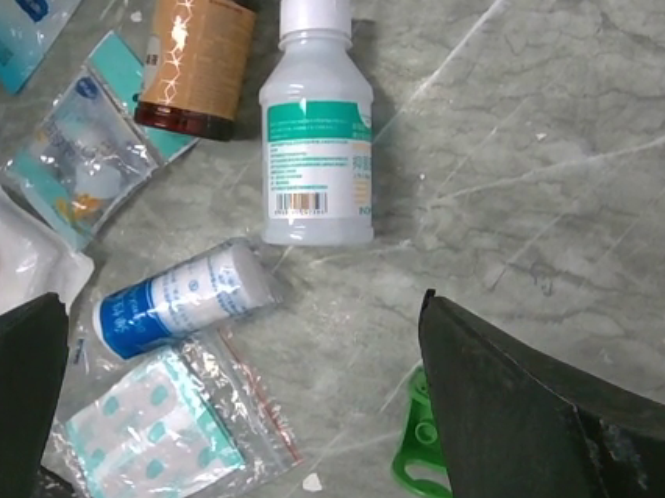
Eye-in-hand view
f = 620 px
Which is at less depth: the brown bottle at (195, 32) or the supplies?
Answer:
the brown bottle
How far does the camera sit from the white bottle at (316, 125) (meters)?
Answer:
about 0.230 m
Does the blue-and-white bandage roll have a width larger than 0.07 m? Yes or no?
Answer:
no
